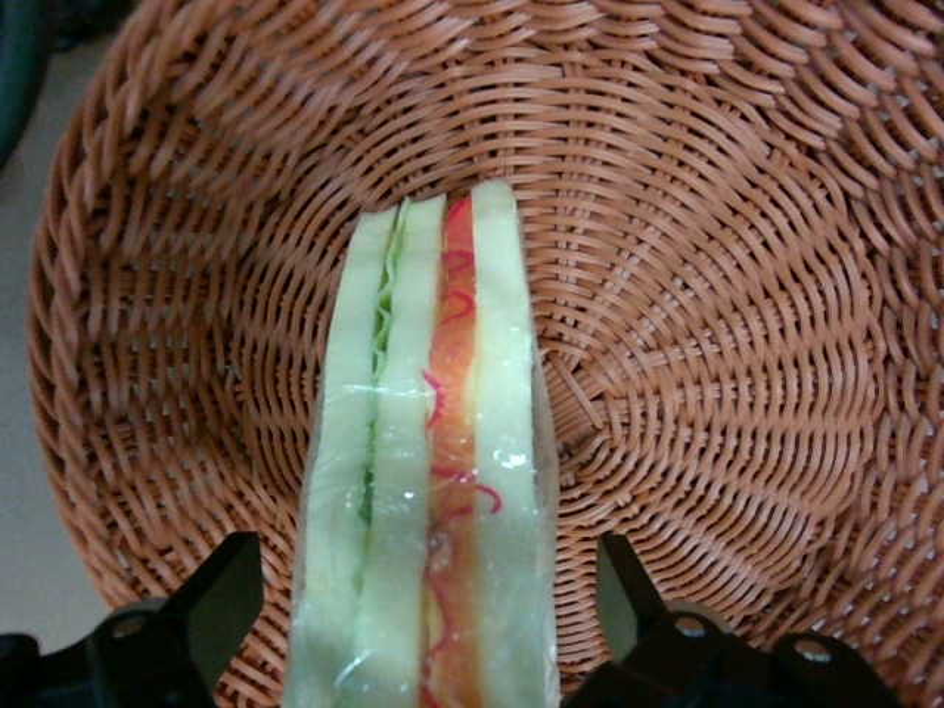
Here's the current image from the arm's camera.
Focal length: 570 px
**Question:** The basket seen at (708, 323) is the target. How far do I shift sideways and vertically to align, in centimetres? Format: JSON Count right and up as positive.
**Answer:** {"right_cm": 8.3, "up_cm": 6.1}

**Question:** Which vertical adjustment, up or down in the camera picture, aims the jaws straight at the sandwich seen at (428, 487)? Format: JSON
**Answer:** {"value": "up"}

**Question:** The basket seen at (708, 323) — how far ahead of the fingertips along the approach axis, in centimetres? Format: JSON
**Answer:** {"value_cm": 2.1}

**Question:** What's the camera depth reading for the sandwich seen at (428, 487), in centimetres? Format: JSON
**Answer:** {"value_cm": 11.7}

